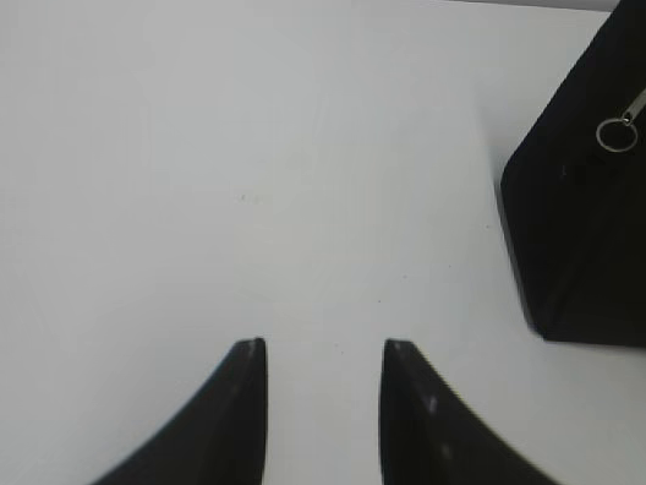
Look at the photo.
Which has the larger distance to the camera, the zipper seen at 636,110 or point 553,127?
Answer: point 553,127
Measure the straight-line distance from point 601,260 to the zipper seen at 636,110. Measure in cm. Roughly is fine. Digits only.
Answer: 8
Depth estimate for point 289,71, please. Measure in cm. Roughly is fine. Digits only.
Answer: 52
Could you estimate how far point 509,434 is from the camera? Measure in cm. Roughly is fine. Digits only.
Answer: 32
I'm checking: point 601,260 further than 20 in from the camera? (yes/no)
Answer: No.
